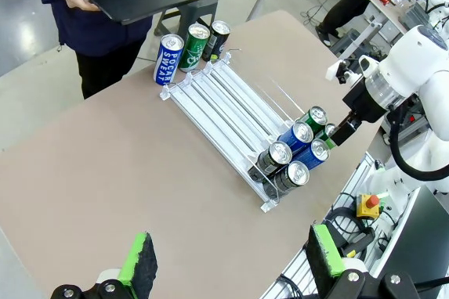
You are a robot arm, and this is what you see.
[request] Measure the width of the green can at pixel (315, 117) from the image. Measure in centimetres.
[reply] 5.1 centimetres.
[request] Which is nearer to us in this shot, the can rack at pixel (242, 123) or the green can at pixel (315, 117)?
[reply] The green can.
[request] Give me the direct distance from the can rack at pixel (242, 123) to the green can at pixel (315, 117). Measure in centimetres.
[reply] 18.7 centimetres.
